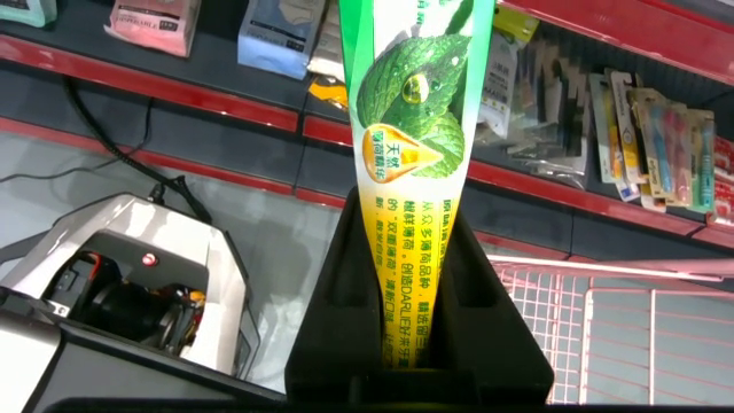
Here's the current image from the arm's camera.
the spot at pixel (319, 220) compared to the spot at pixel (579, 86), nearer: the spot at pixel (579, 86)
the spot at pixel (611, 202) z distance from camera: 0.758 m
real distance the spot at pixel (579, 86) to the spot at pixel (319, 220): 0.766 m
